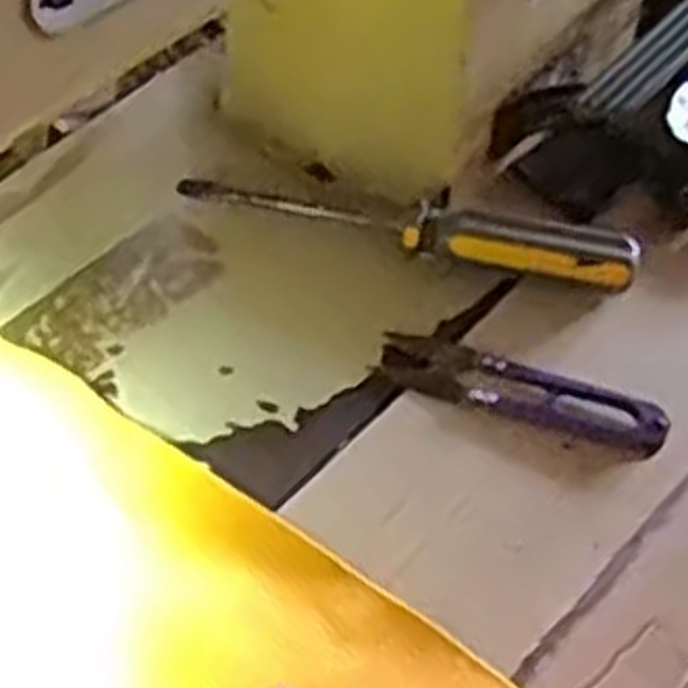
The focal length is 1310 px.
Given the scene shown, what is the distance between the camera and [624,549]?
42.1 cm

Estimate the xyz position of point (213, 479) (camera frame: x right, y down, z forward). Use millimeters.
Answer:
(-42, 43, 419)

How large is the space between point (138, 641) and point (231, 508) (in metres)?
0.051

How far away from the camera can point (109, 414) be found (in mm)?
433

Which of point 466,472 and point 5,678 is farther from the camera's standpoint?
point 466,472

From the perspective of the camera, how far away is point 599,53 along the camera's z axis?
0.549 m

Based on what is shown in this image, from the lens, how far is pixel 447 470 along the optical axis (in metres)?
0.444

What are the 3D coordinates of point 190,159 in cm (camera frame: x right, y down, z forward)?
(-6.0, -7.2, 52.3)

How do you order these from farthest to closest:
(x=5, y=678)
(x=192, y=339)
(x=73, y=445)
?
(x=192, y=339) → (x=73, y=445) → (x=5, y=678)

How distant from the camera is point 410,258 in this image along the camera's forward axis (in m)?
0.494

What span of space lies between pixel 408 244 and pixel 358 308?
3.3 cm

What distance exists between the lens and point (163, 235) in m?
0.497

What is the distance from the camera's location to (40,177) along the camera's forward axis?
51.4cm

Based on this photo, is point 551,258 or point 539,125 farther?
point 539,125

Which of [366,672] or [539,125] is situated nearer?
[366,672]

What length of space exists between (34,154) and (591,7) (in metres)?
0.224

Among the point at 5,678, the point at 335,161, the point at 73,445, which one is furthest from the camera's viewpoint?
the point at 335,161

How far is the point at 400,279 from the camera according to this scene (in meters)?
0.491

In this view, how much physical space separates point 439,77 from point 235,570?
0.613 ft

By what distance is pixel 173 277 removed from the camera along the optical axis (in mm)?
485

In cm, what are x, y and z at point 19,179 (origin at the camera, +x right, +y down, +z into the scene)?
(-12.5, -6.3, 51.2)

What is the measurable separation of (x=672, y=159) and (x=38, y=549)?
29.0 cm

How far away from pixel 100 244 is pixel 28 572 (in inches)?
5.61
